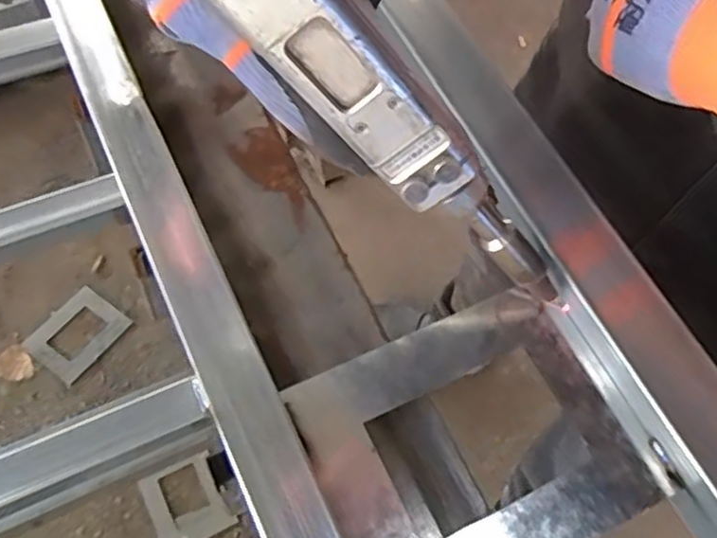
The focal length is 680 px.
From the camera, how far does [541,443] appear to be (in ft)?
2.917

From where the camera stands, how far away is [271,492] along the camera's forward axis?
289mm

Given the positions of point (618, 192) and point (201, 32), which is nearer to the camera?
point (201, 32)

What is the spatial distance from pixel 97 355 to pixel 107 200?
0.914 metres

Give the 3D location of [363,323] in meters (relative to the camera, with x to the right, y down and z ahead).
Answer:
(0.003, 0.032, 0.401)

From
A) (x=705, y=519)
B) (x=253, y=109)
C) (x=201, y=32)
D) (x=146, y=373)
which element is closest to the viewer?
(x=201, y=32)

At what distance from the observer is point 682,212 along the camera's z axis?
1.570ft

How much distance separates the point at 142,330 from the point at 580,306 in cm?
98.7

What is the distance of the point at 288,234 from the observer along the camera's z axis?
1.370 ft

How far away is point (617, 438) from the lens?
1.039ft

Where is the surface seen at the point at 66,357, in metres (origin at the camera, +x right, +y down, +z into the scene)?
(-0.503, 0.153, 1.169)

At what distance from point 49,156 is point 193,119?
2.997ft

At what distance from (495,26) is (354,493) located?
1.497m

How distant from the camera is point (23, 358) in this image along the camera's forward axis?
1.152m

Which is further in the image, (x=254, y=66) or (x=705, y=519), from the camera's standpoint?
(x=705, y=519)

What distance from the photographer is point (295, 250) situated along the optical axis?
1.347ft

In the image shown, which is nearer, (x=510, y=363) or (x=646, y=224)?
(x=646, y=224)

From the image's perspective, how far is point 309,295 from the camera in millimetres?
401

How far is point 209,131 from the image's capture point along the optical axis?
452 mm

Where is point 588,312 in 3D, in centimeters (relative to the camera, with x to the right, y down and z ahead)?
(11.5, 2.2, 33.9)

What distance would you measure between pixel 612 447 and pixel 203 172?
28.9 cm

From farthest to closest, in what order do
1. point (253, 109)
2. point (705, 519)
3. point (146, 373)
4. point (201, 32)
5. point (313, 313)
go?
1. point (146, 373)
2. point (253, 109)
3. point (313, 313)
4. point (705, 519)
5. point (201, 32)

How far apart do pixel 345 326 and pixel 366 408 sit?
91 mm
